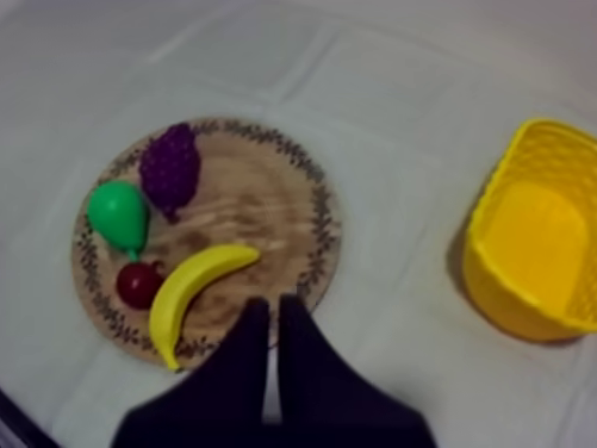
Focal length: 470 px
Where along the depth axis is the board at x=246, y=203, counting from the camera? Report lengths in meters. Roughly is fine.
0.52 m
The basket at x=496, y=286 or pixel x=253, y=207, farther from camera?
pixel x=253, y=207
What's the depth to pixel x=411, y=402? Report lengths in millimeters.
418 mm
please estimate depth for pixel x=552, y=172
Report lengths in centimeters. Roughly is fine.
49 cm
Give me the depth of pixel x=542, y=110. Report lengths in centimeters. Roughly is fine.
58 cm
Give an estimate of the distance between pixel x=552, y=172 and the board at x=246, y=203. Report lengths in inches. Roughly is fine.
14 in
